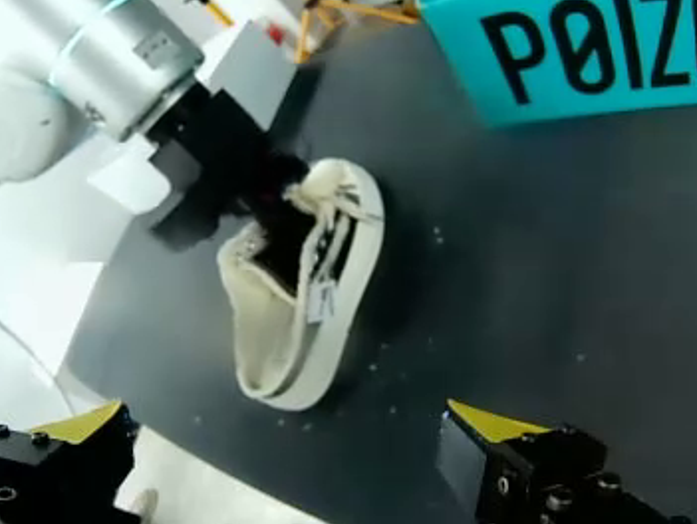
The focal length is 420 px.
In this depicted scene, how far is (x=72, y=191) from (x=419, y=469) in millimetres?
1666

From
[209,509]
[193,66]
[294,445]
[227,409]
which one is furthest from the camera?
[209,509]

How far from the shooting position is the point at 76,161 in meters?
1.417

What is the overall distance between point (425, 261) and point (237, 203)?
17.3 cm

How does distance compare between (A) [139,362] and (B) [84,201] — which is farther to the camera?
(B) [84,201]

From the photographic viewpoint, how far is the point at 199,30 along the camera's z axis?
1860mm

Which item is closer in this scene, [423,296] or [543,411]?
[543,411]

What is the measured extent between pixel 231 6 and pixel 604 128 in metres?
2.341

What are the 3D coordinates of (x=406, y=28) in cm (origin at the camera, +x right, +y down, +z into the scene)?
(10.3, -37.2, 60.0)

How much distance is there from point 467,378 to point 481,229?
13.2 centimetres

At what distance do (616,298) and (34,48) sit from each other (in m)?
0.450

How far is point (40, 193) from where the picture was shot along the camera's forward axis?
4.236 ft

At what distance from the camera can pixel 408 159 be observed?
1.489ft

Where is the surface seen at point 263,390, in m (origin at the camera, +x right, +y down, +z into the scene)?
(-0.072, 0.111, 0.348)

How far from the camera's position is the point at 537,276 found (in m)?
0.308

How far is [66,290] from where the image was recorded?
51.38 inches

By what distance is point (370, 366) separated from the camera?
352 millimetres

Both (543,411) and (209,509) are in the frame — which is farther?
(209,509)

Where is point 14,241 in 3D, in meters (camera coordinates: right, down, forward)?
(-1.233, -0.082, 1.209)

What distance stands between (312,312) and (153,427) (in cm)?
29.8

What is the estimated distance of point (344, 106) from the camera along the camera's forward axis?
0.580 metres

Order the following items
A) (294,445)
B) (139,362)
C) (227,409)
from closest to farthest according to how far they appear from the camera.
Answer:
(294,445) < (227,409) < (139,362)

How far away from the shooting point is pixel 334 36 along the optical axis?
7.372 ft
